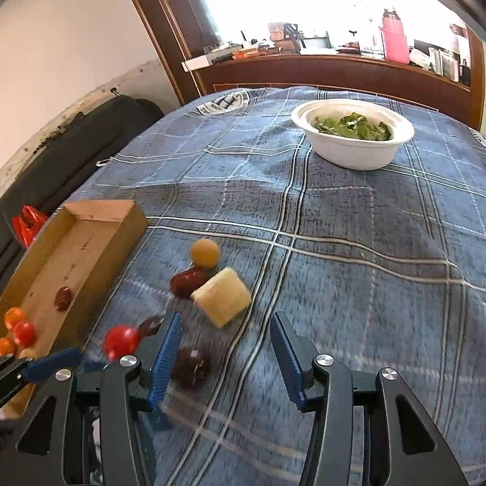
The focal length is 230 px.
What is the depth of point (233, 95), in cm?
44.5
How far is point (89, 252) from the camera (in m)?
0.268
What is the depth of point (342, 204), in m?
0.191
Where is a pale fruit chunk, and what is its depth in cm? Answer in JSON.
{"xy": [223, 296], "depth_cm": 15.1}
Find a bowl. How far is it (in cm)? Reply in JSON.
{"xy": [354, 154], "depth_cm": 19.1}
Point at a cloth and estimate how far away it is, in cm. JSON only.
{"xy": [394, 265], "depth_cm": 14.5}
